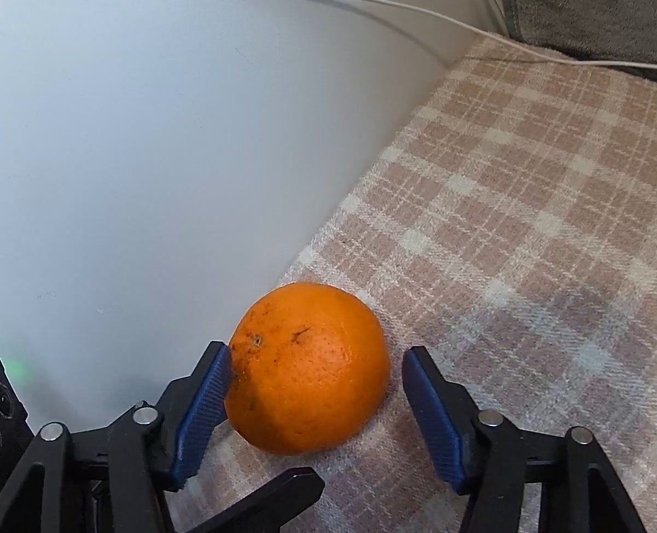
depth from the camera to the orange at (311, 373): 4.1 inches
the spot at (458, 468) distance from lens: 2.5 inches
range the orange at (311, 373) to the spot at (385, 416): 1.9 inches
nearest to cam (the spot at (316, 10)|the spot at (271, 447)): The spot at (271, 447)
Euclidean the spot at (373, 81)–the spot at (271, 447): 7.6 inches
